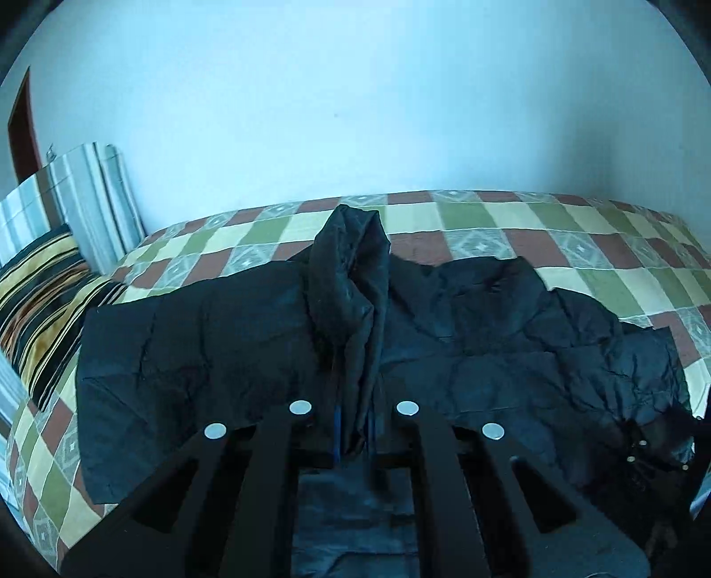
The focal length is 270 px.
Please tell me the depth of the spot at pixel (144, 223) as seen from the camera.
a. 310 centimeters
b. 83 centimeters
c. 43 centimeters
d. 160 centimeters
b
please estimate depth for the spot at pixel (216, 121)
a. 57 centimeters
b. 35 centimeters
a
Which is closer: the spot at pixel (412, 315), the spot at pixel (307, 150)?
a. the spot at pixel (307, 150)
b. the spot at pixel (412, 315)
b
